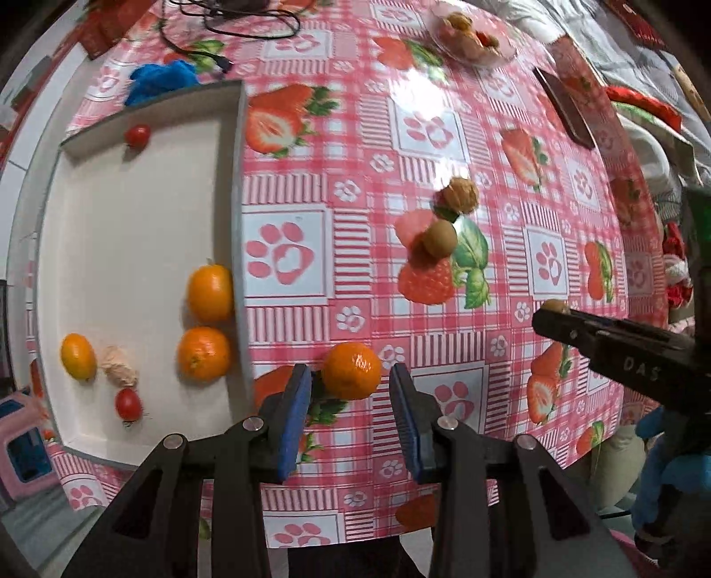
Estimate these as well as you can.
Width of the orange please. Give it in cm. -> 4
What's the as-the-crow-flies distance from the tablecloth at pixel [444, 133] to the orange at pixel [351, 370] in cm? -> 22
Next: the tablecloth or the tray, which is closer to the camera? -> tray
